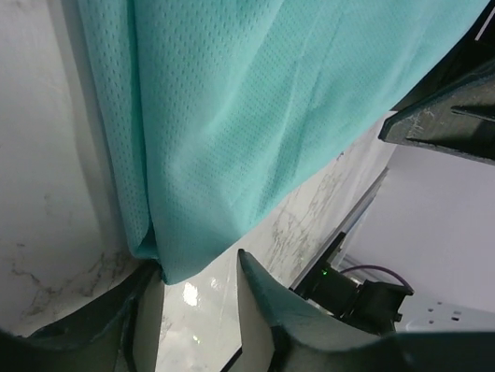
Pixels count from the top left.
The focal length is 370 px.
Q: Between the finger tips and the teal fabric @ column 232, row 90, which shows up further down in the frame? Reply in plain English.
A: The finger tips are further down in the frame.
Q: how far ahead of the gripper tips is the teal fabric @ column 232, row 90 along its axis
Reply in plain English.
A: Close to 0.4 inches.
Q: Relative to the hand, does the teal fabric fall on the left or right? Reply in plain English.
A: It's right for the teal fabric.
